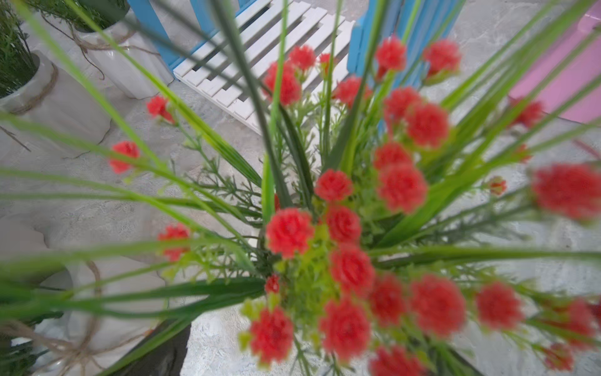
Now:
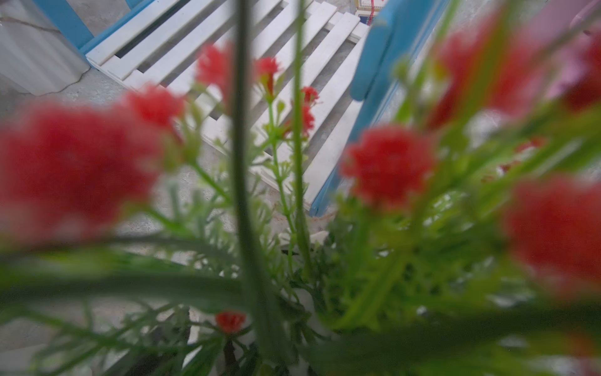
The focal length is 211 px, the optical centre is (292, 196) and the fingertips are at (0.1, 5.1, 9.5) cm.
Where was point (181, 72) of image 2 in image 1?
[238, 79]
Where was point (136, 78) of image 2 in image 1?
[205, 84]
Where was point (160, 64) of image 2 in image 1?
[223, 74]
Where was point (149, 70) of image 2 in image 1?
[214, 79]
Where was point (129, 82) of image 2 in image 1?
[201, 87]
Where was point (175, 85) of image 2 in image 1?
[232, 88]
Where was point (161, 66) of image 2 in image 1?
[223, 75]
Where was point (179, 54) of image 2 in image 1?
[236, 67]
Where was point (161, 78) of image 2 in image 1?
[222, 84]
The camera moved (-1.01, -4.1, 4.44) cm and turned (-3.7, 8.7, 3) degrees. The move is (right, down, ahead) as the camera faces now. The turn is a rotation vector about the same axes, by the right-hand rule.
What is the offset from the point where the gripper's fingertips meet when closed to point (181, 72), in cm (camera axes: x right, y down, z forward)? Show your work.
Same point in image 1: (238, 79)
Lens distortion: small, but non-square pixels can throw off triangulation
Depth by eye ≈ 22.9 cm
Right of the camera ≈ -12.1 cm
Down from the camera ≈ -12.6 cm
Offset = (right, down, depth) − fingertips = (-12.1, -12.6, 22.9) − (0.1, 5.1, 9.5) = (-12.2, -17.7, 13.4) cm
Between the fingers? no
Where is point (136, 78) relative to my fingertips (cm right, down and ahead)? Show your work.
Same point in image 1: (205, 84)
Lens distortion: small, but non-square pixels can throw off triangulation
Depth by eye ≈ 22.0 cm
Right of the camera ≈ -16.4 cm
Down from the camera ≈ -11.5 cm
Offset = (right, down, depth) − fingertips = (-16.4, -11.5, 22.0) − (0.1, 5.1, 9.5) = (-16.5, -16.6, 12.5) cm
Between the fingers? no
